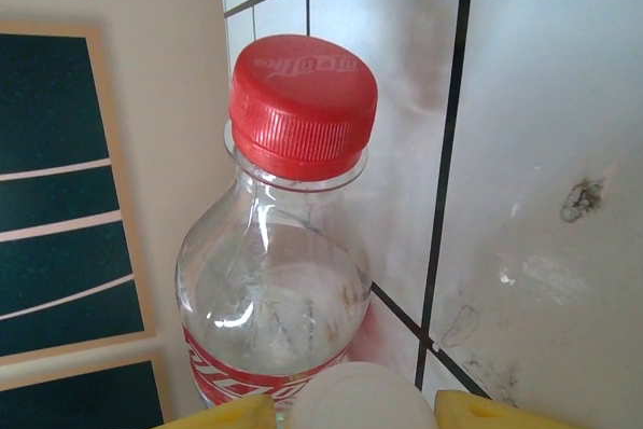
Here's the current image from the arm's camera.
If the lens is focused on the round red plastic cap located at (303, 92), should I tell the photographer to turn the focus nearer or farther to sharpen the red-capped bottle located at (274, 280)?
farther
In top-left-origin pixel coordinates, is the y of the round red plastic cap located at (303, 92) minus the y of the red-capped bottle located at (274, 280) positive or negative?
negative
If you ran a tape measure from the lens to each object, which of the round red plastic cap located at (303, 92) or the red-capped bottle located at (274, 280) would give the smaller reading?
the round red plastic cap
